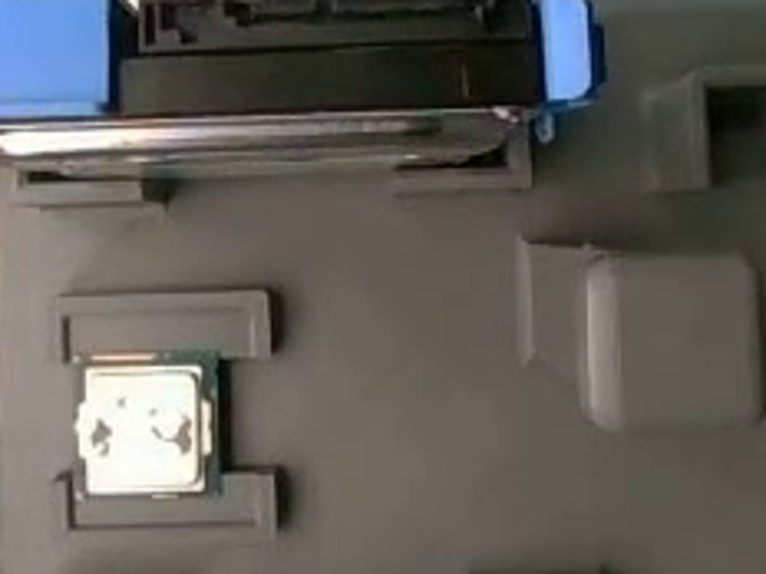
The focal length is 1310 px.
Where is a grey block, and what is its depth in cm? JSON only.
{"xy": [226, 324], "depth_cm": 34.0}
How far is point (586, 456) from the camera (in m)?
0.35
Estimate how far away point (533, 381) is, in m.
0.35
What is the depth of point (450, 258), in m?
0.35
